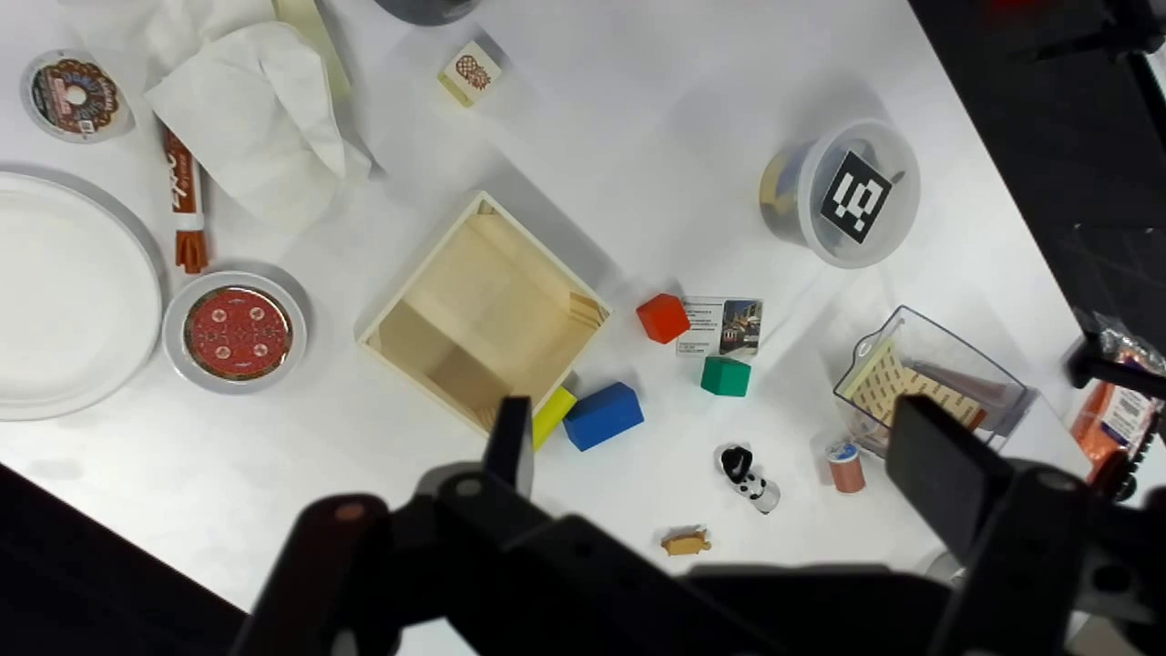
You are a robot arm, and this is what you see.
- the blue block at (605,413) physical width: 3.8 cm
- the white paper plate at (78,288)-the blue block at (605,413) closer to camera: the white paper plate
- the blue block at (605,413) length: 6.4 cm
- range the blue block at (605,413) to the yellow block at (560,402): 3.9 cm
